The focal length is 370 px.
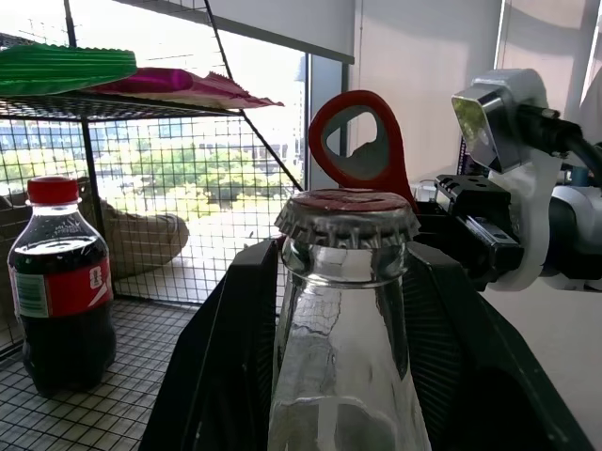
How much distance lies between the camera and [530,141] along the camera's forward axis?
0.158 meters

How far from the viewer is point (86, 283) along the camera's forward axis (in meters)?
0.256

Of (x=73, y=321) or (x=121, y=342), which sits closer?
(x=73, y=321)

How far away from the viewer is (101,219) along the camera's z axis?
410 mm

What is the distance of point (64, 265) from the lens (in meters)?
0.246

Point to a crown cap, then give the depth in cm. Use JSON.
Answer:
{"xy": [347, 214], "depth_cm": 7.6}

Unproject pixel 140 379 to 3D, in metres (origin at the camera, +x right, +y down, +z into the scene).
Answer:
(-0.127, 0.121, 0.290)

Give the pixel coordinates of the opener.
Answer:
[363,142]

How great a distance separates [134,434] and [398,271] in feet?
0.774

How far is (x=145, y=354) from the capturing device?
319mm

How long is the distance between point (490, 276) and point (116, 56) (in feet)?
0.606

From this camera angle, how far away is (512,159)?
168mm

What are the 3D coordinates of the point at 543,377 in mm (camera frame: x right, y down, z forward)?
(40, 25, 62)

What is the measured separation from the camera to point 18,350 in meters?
0.311

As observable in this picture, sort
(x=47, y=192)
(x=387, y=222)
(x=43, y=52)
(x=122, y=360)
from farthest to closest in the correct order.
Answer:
(x=122, y=360)
(x=47, y=192)
(x=43, y=52)
(x=387, y=222)

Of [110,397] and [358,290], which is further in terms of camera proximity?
[110,397]

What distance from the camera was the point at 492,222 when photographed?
7.12 inches

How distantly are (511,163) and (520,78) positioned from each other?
36mm

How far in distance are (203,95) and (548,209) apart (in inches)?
7.23
